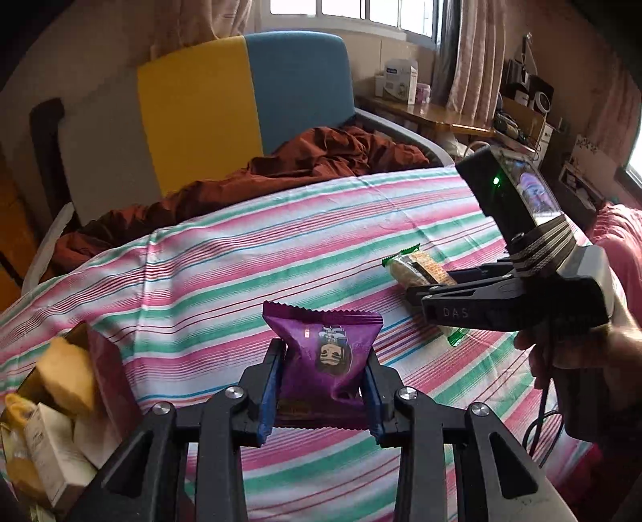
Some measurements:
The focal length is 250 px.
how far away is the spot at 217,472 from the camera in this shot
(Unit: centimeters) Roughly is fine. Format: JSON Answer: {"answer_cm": 4}
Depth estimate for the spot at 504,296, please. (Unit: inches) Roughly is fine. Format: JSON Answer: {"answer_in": 4}
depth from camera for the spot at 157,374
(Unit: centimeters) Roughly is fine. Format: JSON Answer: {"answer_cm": 17}
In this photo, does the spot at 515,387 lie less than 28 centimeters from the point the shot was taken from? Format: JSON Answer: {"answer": true}
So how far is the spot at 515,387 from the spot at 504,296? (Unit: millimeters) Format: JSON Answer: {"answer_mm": 148}
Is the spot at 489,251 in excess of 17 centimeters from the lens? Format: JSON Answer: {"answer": true}
